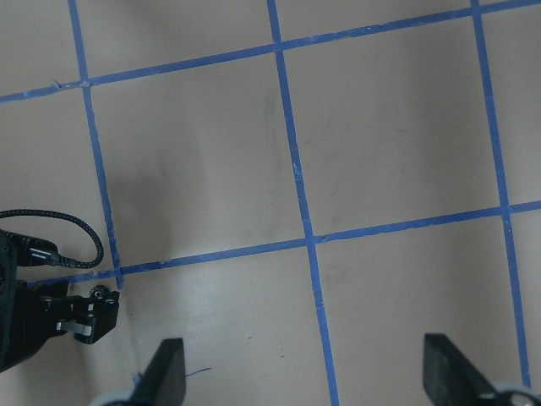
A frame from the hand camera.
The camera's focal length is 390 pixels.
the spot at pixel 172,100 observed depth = 48.3 centimeters
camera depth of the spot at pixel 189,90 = 48.2 centimeters
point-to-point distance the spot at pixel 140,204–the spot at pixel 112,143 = 8.3 centimeters
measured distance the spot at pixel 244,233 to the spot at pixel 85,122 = 24.2 centimeters
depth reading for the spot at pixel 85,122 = 49.0 centimeters
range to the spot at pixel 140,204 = 49.3 centimeters
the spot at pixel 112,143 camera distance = 49.0 centimeters
